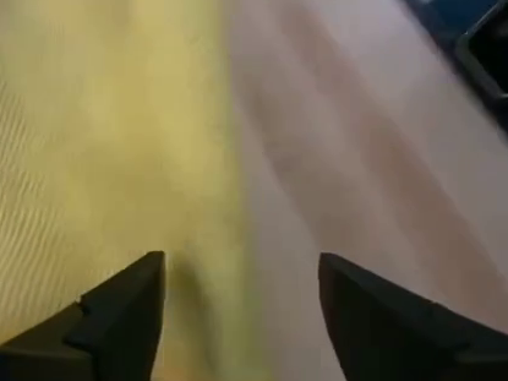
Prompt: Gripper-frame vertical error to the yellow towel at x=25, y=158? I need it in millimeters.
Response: up by 21

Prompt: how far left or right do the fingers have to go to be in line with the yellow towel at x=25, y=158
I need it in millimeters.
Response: left by 74

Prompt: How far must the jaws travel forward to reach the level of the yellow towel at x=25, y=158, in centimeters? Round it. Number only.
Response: 4

